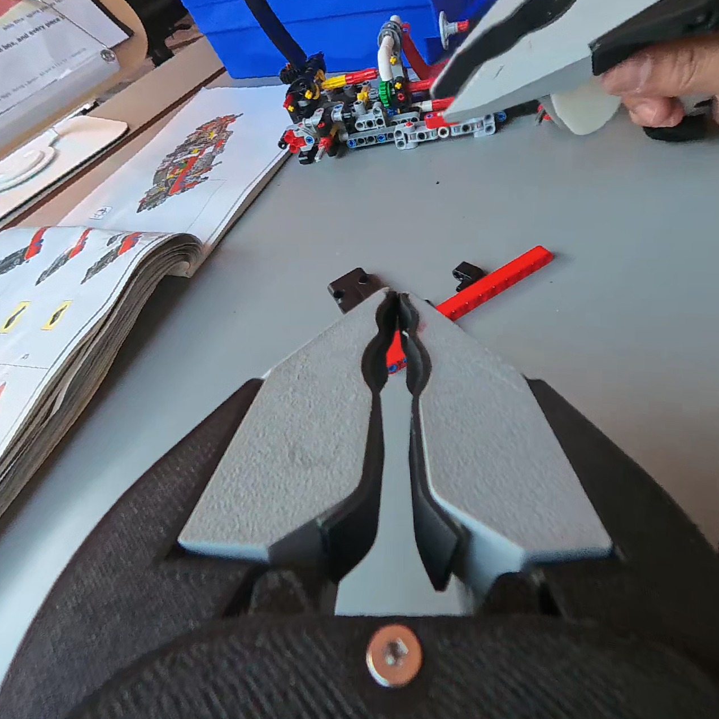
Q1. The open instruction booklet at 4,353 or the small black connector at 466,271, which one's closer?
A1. the small black connector

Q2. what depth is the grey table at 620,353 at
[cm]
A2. 18.2 centimetres

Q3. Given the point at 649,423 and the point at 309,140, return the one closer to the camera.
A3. the point at 649,423

